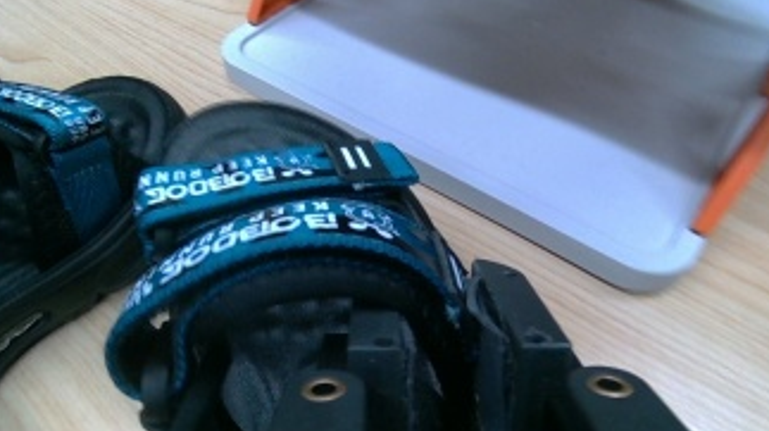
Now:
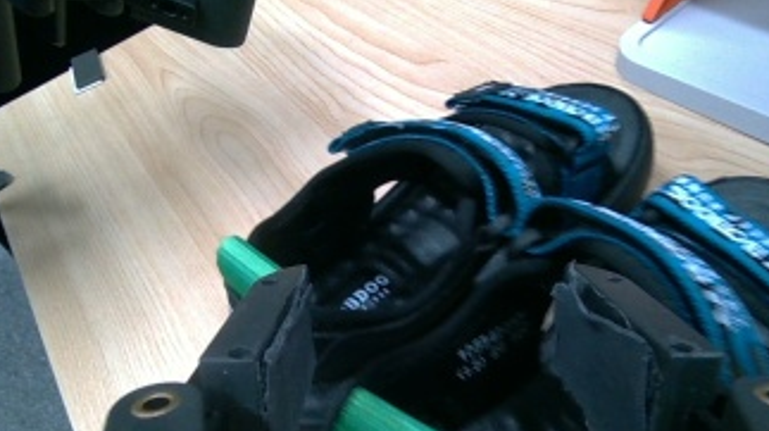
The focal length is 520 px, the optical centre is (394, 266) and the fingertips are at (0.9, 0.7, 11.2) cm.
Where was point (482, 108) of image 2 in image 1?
out of view
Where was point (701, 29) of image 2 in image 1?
[306, 36]
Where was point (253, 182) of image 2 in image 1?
out of view
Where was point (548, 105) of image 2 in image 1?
[15, 100]
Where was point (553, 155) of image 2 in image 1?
[33, 155]
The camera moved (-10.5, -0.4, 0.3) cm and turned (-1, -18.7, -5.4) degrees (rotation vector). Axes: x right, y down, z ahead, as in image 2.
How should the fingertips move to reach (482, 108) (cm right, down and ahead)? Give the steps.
In image 1: out of view, so can't triangulate
Depth by eye ≈ 18.9 cm
Right of the camera = (x - centre x) · depth / focal length = (482 - 394) · 18.9 / 520 = 3.2 cm
Down from the camera = (y - centre y) · depth / focal length = (108 - 266) · 18.9 / 520 = -5.7 cm
Offset = (right, down, depth) - fingertips = (3.2, -5.7, 18.9) - (0.9, 0.7, 11.2) = (2.3, -6.4, 7.7) cm
Between the fingers? no
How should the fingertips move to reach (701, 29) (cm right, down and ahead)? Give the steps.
In image 1: (306, 36)
Lens distortion: small
With the camera's turn undone = (306, 36) rotated by (1, 18.7, 5.4) degrees = (500, 25)
Parallax in x = 500 - 701 = -201 px
Pixels from centre = 500 - 394 = 106 px
Depth = (focal length · move right - pixels from centre · move ahead) / parallax = (520 · (-10.5) - 106 · 0.3) / (-201) = (-5460 - 31.8) / (-201) = -5491.8 / (-201) = 27.3 cm
Right of the camera ≈ 16.3 cm
Down from the camera ≈ -12.6 cm
Offset = (right, down, depth) - fingertips = (16.3, -12.6, 27.3) - (0.9, 0.7, 11.2) = (15.4, -13.3, 16.1) cm
Between the fingers? no
